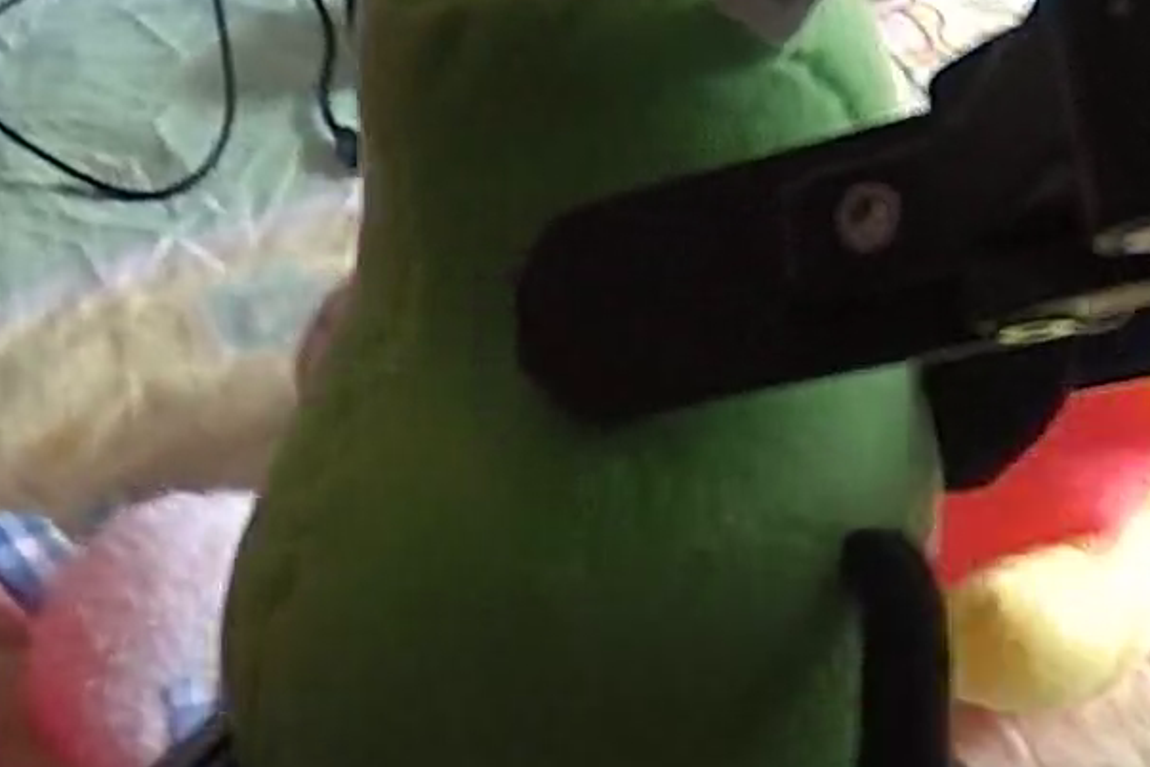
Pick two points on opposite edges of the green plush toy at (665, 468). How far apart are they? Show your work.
Physical size: about 5.6 cm
Opposite edges: (306, 395), (927, 522)
Apparent size = sqrt((927 - 306)^2 + (522 - 395)^2) = 634 px
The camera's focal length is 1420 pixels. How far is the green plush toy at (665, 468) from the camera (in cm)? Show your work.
Distance from the camera = focal length * physical size / apparent size = 1420 * 5.6 / 634 = 12.5 cm
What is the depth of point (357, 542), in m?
0.12
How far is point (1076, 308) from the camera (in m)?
0.09
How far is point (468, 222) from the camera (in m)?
0.12
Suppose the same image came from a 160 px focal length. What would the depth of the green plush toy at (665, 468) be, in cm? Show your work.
Distance from the camera = focal length * physical size / apparent size = 160 * 5.6 / 634 = 1.4 cm
